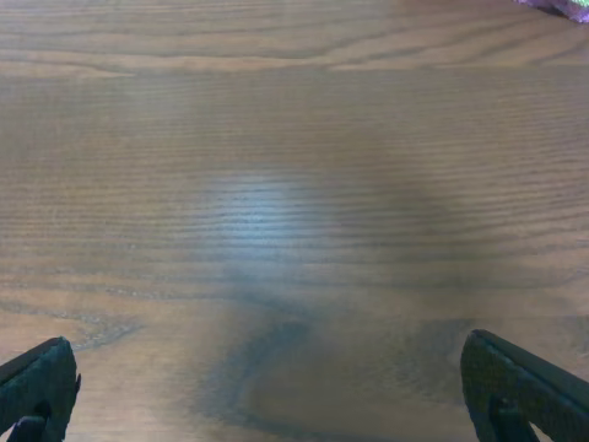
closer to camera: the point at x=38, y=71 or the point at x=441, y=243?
point at x=441, y=243
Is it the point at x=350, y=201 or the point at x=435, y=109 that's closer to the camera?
point at x=350, y=201
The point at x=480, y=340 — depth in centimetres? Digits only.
9
